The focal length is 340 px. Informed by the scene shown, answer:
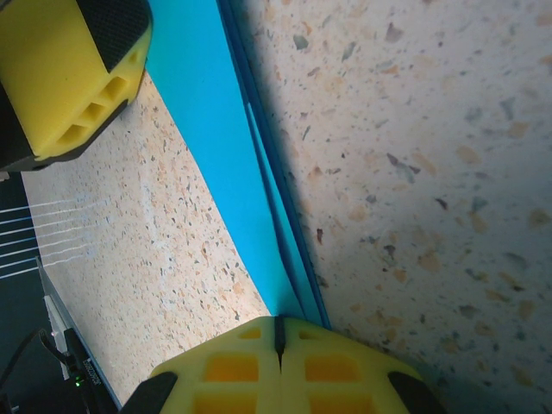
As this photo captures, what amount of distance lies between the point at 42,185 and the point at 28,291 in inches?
11.82

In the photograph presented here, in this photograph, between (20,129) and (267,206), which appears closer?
(267,206)

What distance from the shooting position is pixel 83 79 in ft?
0.354

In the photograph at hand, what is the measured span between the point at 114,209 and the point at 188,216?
0.089 meters

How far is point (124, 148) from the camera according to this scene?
0.159 meters

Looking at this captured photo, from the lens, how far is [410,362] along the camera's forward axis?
6.8 centimetres

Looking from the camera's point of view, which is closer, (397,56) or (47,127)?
(397,56)

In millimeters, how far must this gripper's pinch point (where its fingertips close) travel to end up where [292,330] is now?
13

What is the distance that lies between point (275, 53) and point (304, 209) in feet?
0.119

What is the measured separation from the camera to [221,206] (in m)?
0.104

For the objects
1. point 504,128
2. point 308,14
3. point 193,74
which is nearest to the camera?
point 504,128

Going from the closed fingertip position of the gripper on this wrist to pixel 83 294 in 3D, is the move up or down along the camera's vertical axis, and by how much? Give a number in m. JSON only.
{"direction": "down", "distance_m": 0.046}

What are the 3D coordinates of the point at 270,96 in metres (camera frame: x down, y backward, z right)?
(-0.027, -0.081, -0.002)

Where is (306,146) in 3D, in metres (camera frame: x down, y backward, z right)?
(-0.014, -0.076, 0.007)

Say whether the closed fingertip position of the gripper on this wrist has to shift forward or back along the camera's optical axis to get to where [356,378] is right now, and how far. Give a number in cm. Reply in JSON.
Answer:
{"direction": "back", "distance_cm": 2.8}

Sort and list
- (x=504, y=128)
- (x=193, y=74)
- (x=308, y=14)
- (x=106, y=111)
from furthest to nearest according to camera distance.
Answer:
(x=106, y=111)
(x=193, y=74)
(x=308, y=14)
(x=504, y=128)

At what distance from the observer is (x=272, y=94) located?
0.264ft

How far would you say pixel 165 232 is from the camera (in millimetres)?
145

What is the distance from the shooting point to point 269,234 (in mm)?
89

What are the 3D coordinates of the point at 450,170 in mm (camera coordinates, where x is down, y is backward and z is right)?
(-7, -55, 28)

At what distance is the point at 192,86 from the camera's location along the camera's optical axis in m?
0.101

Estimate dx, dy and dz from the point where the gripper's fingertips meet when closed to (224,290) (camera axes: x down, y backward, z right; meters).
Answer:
(-0.007, -0.025, -0.020)

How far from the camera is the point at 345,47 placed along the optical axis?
0.064 meters

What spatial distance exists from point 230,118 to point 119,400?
32.2 cm

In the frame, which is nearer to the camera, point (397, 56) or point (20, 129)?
point (397, 56)

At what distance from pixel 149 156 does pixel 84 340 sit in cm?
33.8
